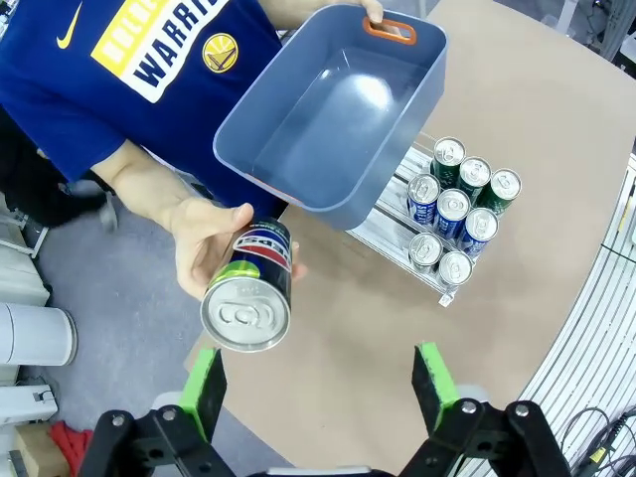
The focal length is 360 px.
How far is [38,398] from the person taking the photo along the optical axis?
1.739 metres

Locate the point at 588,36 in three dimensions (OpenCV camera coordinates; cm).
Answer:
(164.2, -125.5, 146.1)

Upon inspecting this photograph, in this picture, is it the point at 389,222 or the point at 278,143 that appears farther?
the point at 389,222

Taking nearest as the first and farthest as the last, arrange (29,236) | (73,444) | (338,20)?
1. (338,20)
2. (73,444)
3. (29,236)

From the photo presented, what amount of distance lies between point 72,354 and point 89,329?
0.241m

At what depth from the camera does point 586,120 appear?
606 mm

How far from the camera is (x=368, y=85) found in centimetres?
47.8

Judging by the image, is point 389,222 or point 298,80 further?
point 389,222

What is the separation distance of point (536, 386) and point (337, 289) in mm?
503

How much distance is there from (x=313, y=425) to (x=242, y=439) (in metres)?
1.141

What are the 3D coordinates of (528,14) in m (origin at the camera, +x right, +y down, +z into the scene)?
(1.276, -1.391, 1.602)

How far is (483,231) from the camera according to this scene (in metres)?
0.499

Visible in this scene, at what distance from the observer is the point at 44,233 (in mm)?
2160

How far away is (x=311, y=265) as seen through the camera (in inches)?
27.82

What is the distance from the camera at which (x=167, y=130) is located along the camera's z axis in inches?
20.31

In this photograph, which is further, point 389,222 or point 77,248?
point 77,248

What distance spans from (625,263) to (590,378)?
286mm

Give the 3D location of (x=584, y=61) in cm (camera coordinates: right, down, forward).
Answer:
(65.5, -44.7, 62.5)

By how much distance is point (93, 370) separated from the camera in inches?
72.09

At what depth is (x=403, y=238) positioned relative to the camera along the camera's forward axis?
26.12 inches

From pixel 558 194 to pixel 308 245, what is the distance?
0.524 metres

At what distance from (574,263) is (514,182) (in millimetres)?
244

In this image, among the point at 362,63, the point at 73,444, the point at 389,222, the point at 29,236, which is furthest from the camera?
the point at 29,236
